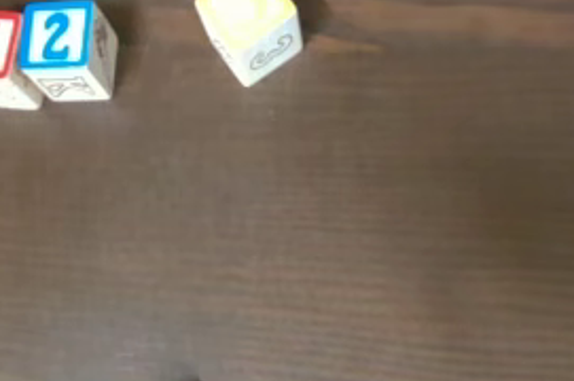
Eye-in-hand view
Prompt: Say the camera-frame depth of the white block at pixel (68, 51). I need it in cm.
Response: Roughly 26.9 centimetres from the viewpoint.

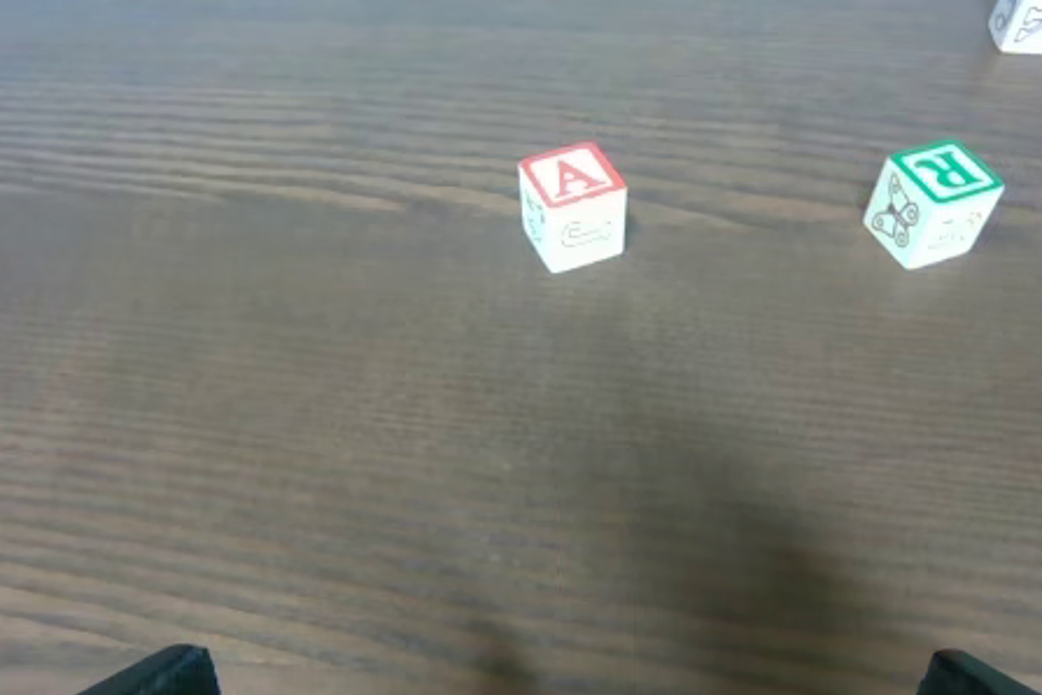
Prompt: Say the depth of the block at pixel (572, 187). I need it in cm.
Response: Roughly 25.8 centimetres from the viewpoint.

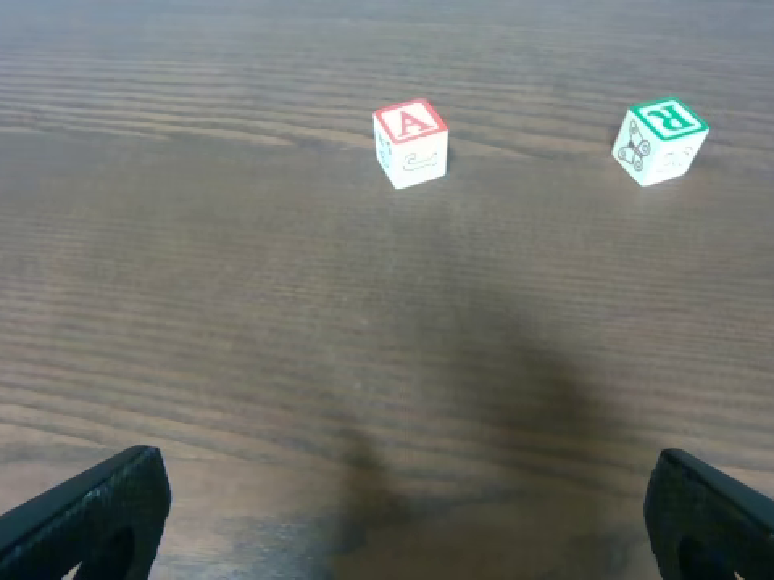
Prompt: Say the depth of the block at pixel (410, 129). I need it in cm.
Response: Roughly 25.8 centimetres from the viewpoint.

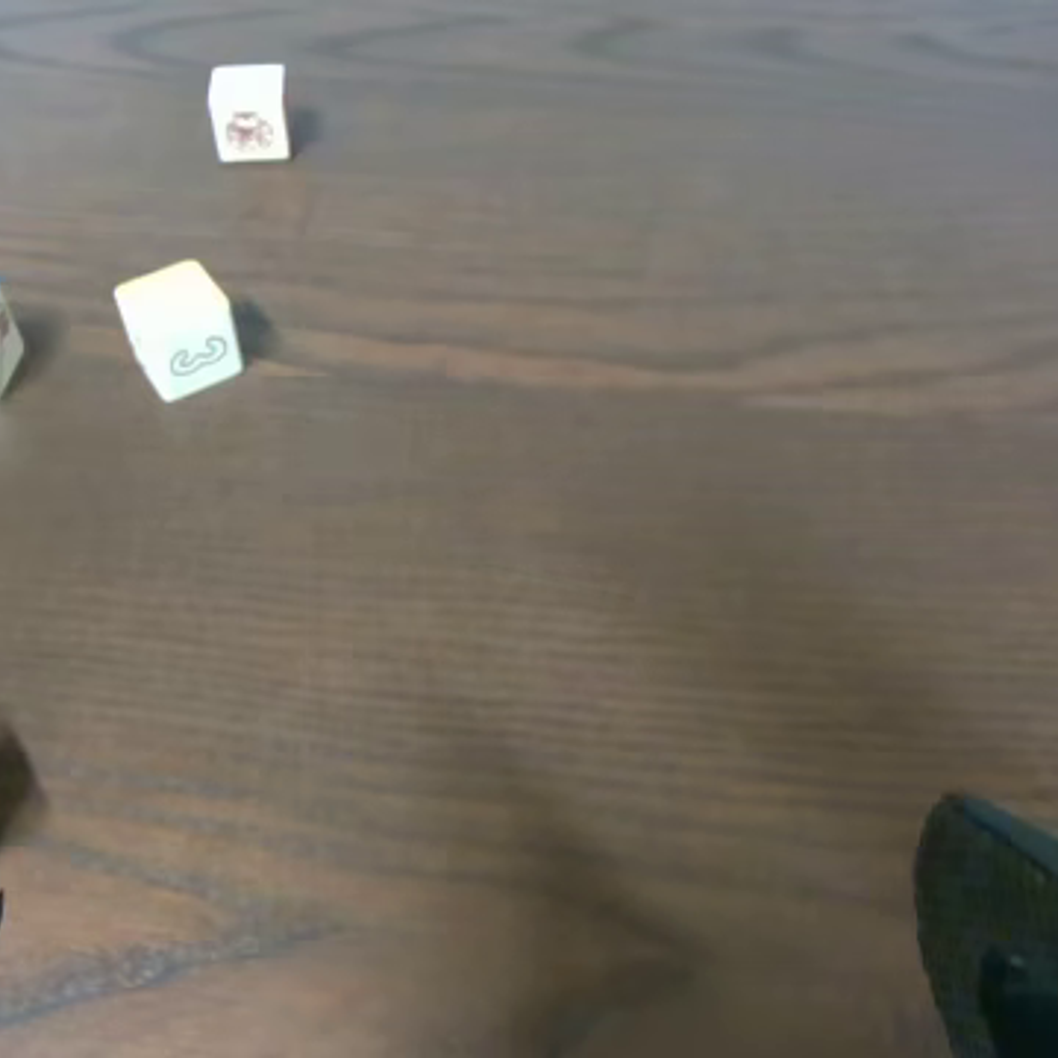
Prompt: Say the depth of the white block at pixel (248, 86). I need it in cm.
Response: Roughly 40.1 centimetres from the viewpoint.

